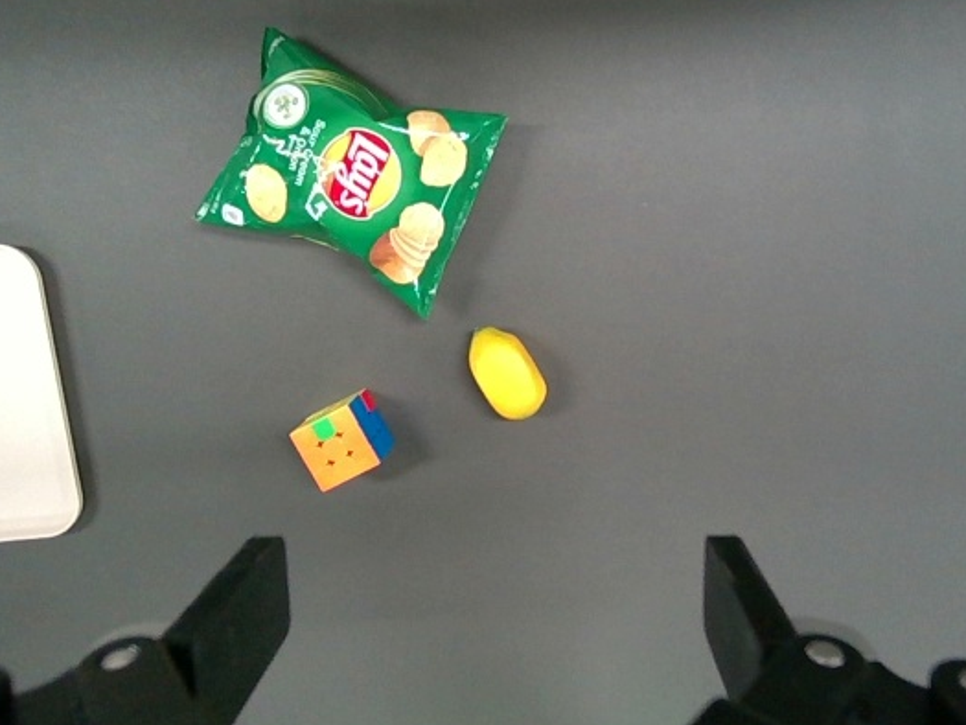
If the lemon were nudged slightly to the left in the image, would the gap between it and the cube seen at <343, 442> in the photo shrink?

yes

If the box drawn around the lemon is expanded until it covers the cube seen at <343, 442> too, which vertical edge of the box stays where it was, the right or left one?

right

